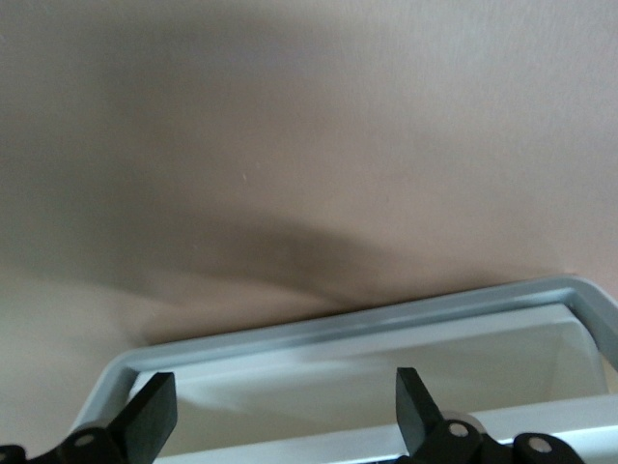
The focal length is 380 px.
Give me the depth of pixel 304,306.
21.9 cm
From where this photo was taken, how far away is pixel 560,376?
20.4 cm
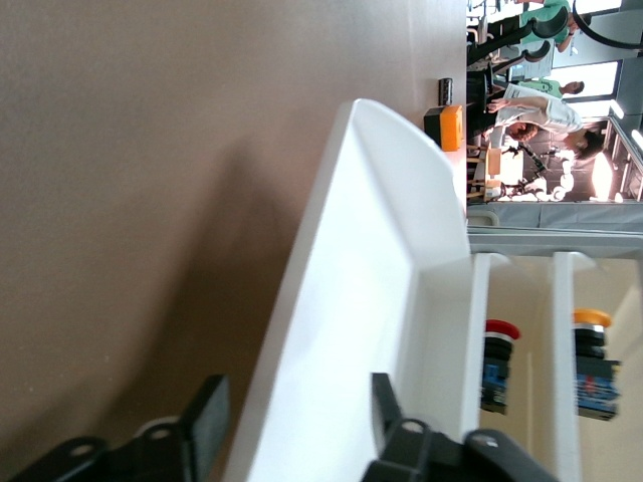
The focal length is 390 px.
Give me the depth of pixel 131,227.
20.1 cm
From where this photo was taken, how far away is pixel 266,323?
31.7 cm
